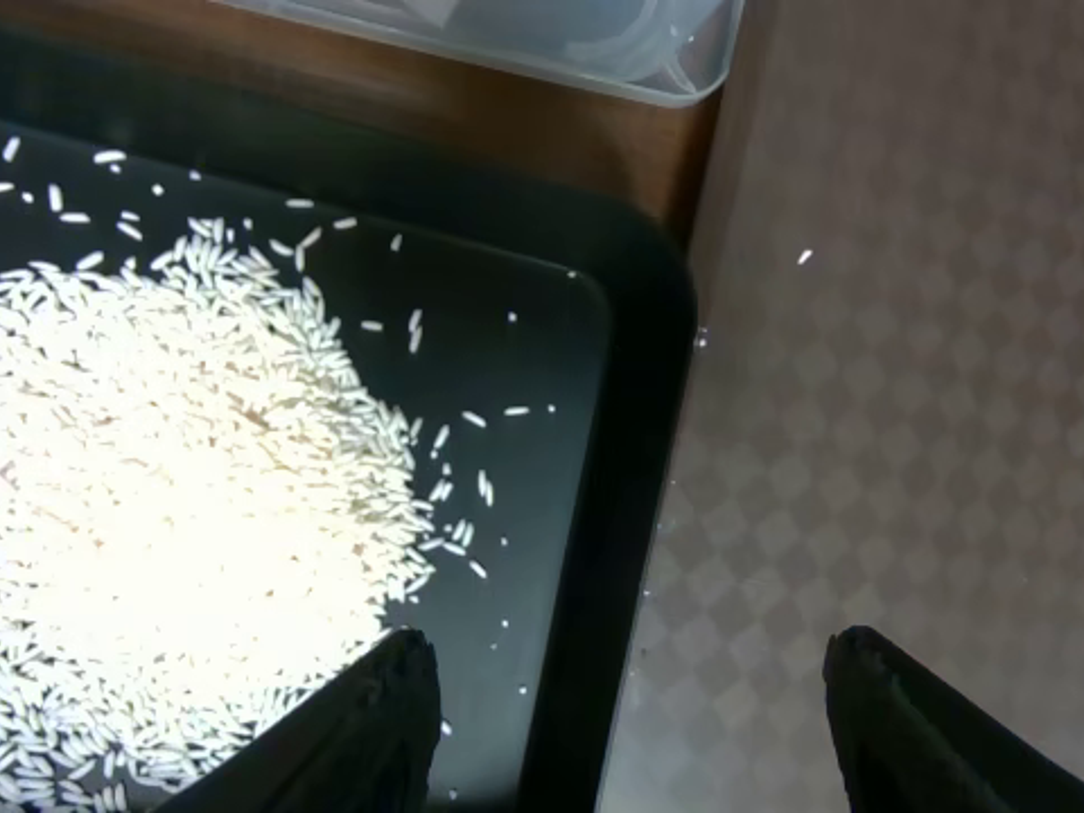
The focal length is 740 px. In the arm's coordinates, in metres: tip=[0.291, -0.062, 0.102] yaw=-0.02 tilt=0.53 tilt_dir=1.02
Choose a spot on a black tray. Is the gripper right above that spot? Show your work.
Black tray: at (522, 247)
Going straight down, the gripper lands at: (506, 529)
Offset right in the image ≈ 0.002 m
Offset up in the image ≈ 0.076 m
Image right, in the arm's axes = (cos(yaw), sin(yaw)) = (cos(-0.02), sin(-0.02)) = (1.000, -0.020)
Image up, in the arm's axes = (-sin(yaw), cos(yaw)) = (0.020, 1.000)
Move = offset right × image right + offset up × image up = 0.002 × (1.000, -0.020) + 0.076 × (0.020, 1.000) = (0.004, 0.076) m
Goal = tip + move = (0.291, -0.062) + (0.004, 0.076) = (0.295, 0.014) m
Distance to move = √(0.004² + 0.076²) = 0.076 m
Lined up (within 0.02 m)? 0.076 ≥ 0.02, so no
